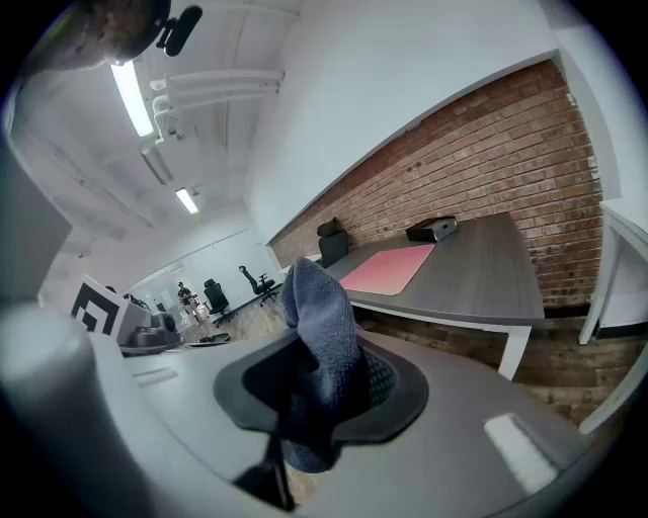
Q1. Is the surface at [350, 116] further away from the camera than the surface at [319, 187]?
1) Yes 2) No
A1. 2

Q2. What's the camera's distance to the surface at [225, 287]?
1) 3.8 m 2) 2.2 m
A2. 1

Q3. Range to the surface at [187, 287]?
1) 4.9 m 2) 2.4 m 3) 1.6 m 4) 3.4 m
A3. 4

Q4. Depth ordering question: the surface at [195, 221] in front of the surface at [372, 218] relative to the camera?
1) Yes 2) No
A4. 2

